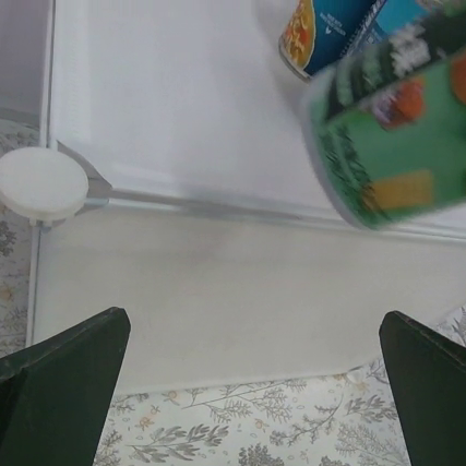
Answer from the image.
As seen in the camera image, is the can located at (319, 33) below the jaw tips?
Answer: no
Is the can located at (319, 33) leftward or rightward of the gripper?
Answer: right
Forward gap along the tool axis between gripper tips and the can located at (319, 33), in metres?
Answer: 0.283 m
